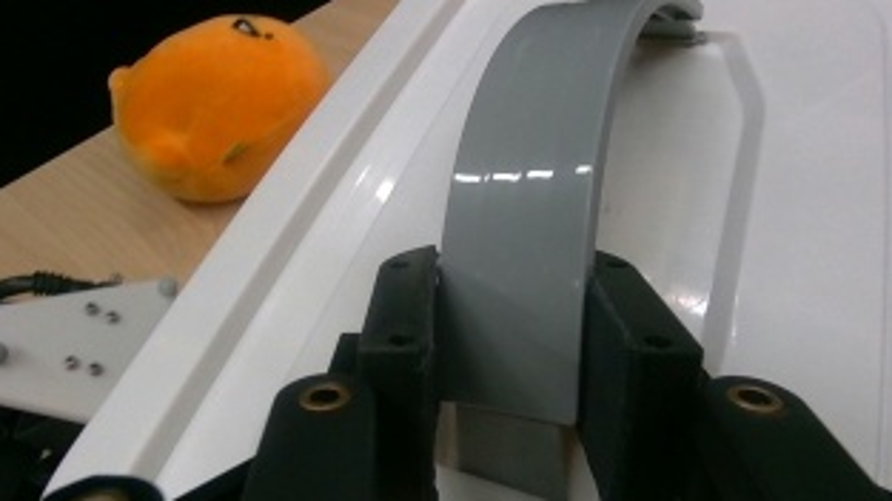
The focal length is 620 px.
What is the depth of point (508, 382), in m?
0.089
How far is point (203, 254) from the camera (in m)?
0.398
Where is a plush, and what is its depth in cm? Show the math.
Location: (218, 95)
Endpoints: (134, 161), (313, 49)
Size in pixels = √((313 − 134)² + (161 − 49)²) = 211 px
Actual size ≈ 13.4 cm
Depth = focal length × actual size ÷ size in pixels = 620 × 13.4 ÷ 211 = 39.4 cm
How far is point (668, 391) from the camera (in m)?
0.071
